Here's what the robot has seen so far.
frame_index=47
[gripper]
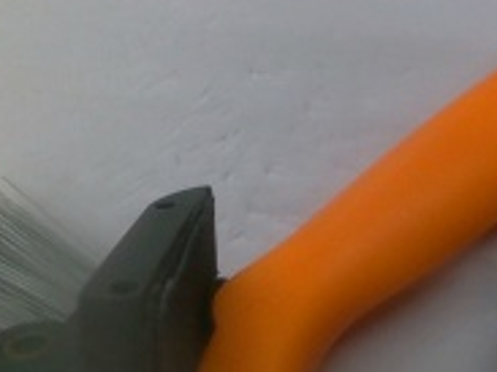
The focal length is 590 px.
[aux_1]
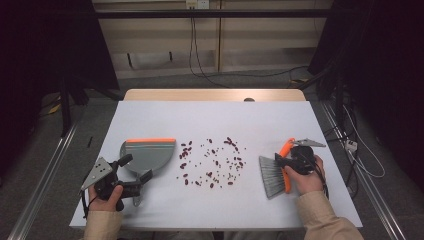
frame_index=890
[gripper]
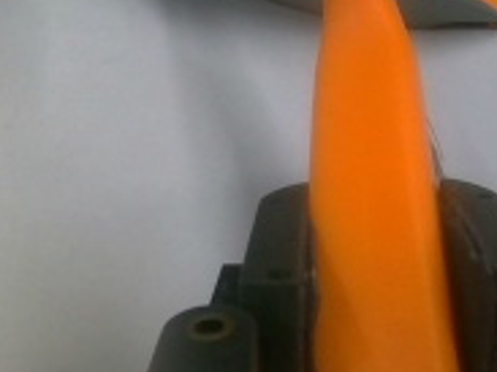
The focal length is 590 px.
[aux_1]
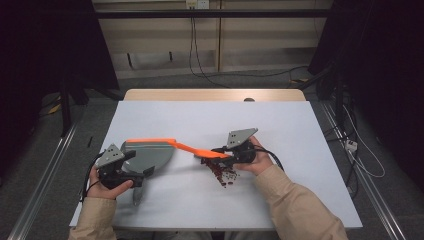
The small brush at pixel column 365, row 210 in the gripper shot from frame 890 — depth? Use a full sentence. The small brush at pixel column 365, row 210 in the gripper shot from frame 890 sits about 8.8 centimetres away.
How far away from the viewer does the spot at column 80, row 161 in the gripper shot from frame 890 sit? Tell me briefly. Looks like 19.3 centimetres.
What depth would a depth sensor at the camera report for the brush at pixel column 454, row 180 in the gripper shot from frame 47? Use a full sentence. The brush at pixel column 454, row 180 in the gripper shot from frame 47 sits about 9.0 centimetres away.
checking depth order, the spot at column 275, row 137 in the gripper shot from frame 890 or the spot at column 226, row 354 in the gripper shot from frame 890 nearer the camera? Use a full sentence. The spot at column 226, row 354 in the gripper shot from frame 890 is the nearer one.
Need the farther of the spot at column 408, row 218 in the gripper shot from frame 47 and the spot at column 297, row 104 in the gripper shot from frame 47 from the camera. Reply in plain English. Farther: the spot at column 297, row 104 in the gripper shot from frame 47
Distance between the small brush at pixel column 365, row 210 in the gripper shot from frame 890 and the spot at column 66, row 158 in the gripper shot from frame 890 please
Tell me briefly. 13.0 centimetres
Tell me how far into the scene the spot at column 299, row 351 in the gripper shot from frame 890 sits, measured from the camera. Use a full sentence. The camera is 7.5 centimetres from the spot at column 299, row 351 in the gripper shot from frame 890.
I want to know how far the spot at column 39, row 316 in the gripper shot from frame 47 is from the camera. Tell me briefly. Roughly 11.4 centimetres from the viewpoint.
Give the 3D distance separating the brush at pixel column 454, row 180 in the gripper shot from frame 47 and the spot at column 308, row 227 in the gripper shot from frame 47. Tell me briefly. Straight line: 2.4 centimetres.
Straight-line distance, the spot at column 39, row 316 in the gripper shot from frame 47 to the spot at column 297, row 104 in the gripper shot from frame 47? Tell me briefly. 7.1 centimetres or so.
